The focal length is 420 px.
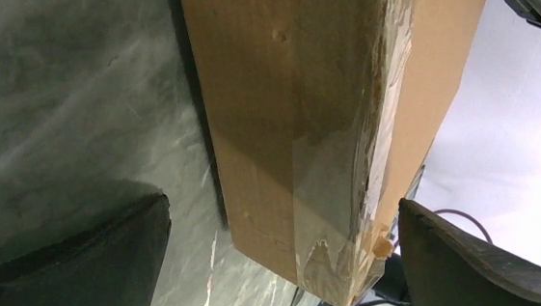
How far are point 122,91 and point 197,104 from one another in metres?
0.033

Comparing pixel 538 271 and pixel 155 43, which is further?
pixel 155 43

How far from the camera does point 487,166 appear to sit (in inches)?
29.16

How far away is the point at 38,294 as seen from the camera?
77 millimetres

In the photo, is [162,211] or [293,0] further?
[162,211]

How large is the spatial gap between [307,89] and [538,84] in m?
0.696

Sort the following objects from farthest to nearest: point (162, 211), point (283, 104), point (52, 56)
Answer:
point (162, 211), point (283, 104), point (52, 56)

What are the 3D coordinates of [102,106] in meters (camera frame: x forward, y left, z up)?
(0.118, 0.046, 0.013)

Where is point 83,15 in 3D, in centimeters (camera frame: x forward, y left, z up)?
(10.3, 4.5, 3.3)

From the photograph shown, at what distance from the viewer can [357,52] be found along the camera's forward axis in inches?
3.88

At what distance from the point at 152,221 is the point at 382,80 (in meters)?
0.083

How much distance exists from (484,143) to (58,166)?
760 mm

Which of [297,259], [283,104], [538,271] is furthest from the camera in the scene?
[297,259]

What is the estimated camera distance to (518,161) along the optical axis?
2.317ft

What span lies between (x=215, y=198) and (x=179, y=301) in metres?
0.052

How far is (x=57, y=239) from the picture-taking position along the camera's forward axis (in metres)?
0.122

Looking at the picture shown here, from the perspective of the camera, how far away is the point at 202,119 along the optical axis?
0.508 ft

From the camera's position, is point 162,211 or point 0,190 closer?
point 0,190

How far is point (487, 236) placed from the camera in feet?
2.551

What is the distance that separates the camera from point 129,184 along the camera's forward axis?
0.138 meters

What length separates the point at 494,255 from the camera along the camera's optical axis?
89mm

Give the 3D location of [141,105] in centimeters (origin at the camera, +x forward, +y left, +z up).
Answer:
(13.0, 3.9, 1.4)

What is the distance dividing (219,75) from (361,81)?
0.158ft
